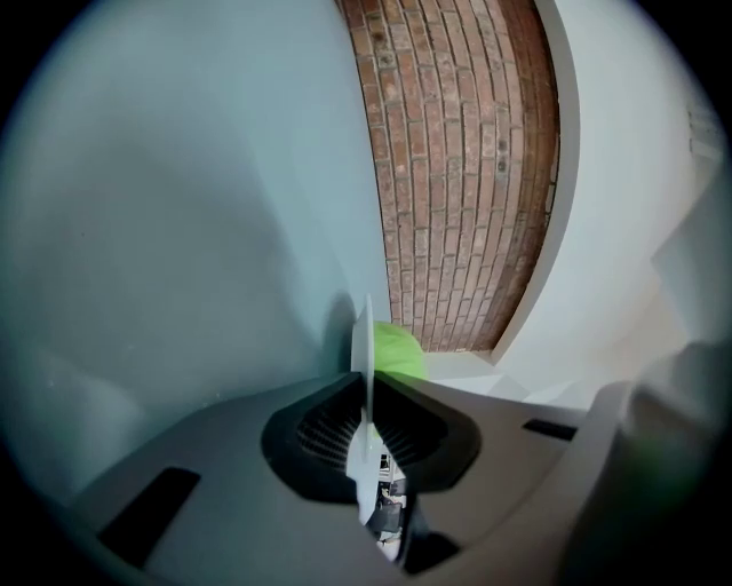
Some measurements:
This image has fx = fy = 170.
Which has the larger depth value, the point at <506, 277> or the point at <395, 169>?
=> the point at <506, 277>
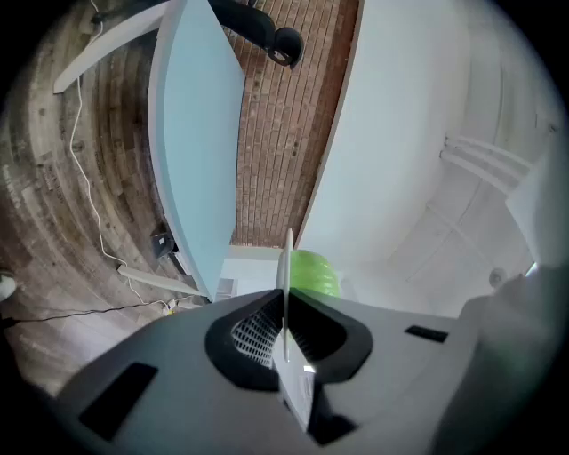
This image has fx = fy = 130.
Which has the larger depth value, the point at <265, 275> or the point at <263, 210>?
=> the point at <265, 275>
